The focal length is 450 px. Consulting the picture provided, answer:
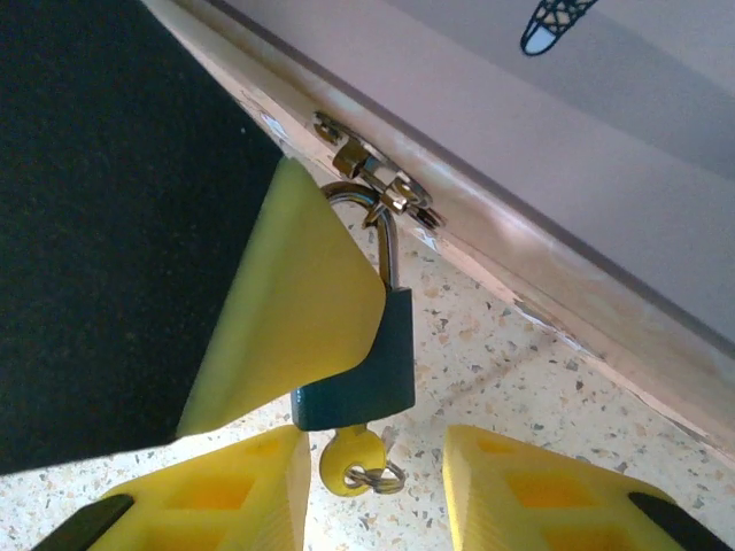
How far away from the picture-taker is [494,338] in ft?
0.437

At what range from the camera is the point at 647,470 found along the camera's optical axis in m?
0.121

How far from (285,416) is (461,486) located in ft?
0.259

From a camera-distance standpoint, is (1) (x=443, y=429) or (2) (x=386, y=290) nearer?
(2) (x=386, y=290)

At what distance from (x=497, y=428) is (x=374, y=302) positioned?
7.1 centimetres

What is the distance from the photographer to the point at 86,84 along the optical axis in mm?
38

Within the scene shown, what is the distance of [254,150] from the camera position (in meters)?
0.048

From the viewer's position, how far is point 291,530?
0.076 metres

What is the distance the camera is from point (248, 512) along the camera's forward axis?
2.39 inches

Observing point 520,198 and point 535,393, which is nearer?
point 520,198

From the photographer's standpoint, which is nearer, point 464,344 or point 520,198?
point 520,198

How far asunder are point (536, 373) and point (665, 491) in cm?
4.4

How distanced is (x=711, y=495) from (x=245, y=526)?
12.4 centimetres

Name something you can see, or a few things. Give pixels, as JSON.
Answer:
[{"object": "padlock", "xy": [378, 366]}, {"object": "key", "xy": [349, 462]}]

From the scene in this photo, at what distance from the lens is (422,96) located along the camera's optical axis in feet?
0.183

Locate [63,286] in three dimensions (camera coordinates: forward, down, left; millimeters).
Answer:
(40, 1, 27)

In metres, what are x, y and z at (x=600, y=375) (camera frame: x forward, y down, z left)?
(0.126, 0.027, -0.065)

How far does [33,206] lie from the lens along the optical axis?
1.48 inches
